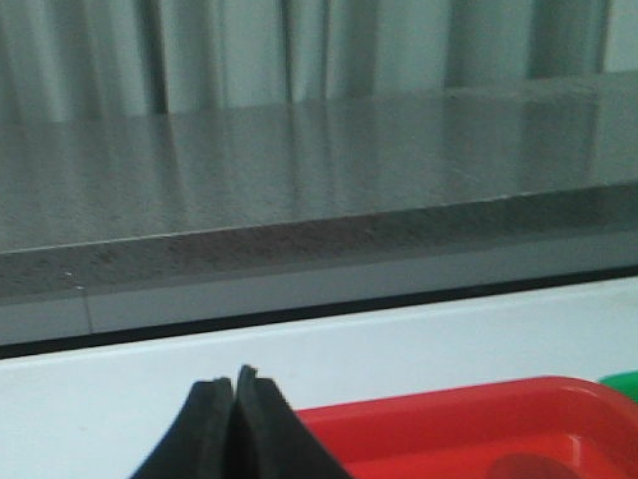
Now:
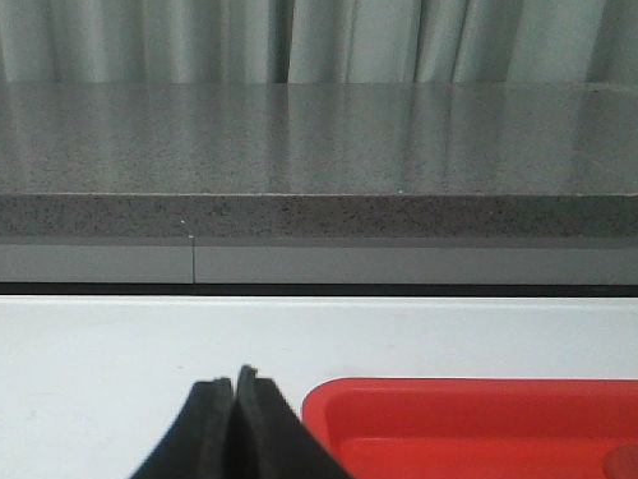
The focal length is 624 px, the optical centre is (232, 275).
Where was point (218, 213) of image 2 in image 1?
[105, 261]
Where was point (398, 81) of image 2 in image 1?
[274, 102]
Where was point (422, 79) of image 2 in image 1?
[297, 99]
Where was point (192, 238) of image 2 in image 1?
[80, 289]
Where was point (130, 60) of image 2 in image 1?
[3, 102]
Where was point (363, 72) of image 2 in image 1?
[239, 96]
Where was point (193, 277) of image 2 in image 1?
[84, 329]
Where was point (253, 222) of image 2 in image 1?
[142, 266]
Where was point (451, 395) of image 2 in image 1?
[349, 419]
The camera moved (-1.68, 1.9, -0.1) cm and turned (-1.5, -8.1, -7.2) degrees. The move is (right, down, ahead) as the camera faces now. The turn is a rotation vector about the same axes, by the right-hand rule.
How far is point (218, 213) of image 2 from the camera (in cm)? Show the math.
Same point in image 1: (105, 261)
Lens distortion: small
With the camera's turn undone = (105, 261) rotated by (1.5, 8.1, 7.2) degrees = (198, 235)
Parallax in y = 235 - 213 = 22 px
Pixels from centre = 235 - 275 = -40 px
Depth = (focal length * move down - pixels from centre * move ahead) / parallax = (624 * 1.9 - (-40) * (-0.1)) / 22 = (1185.6 - 4) / 22 = 1181.6 / 22 = 53.7 cm
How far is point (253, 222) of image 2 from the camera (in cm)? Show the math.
Same point in image 1: (142, 266)
Lens distortion: small
With the camera's turn undone = (142, 266) rotated by (1.5, 8.1, 7.2) degrees = (233, 244)
Parallax in y = 244 - 222 = 22 px
Pixels from centre = 244 - 275 = -31 px
Depth = (focal length * move down - pixels from centre * move ahead) / parallax = (624 * 1.9 - (-31) * (-0.1)) / 22 = (1185.6 - 3.1) / 22 = 1182.5 / 22 = 53.8 cm
